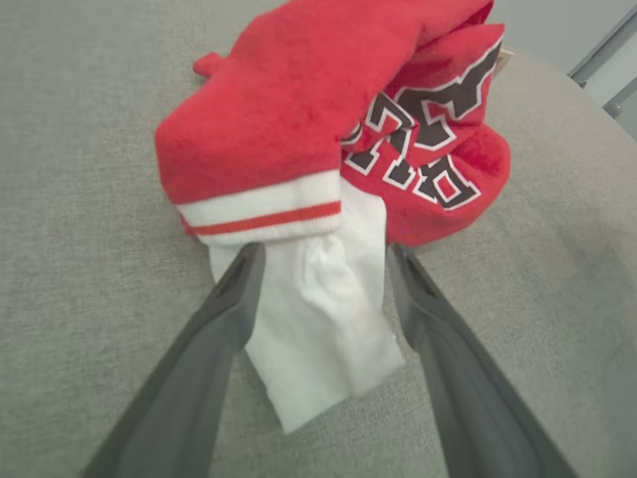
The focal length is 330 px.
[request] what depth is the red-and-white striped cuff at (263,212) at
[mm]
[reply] 107
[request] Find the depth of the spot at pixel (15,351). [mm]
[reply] 125
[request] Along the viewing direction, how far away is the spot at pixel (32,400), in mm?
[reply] 120
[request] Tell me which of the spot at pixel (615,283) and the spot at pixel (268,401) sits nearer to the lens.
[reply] spot at pixel (268,401)
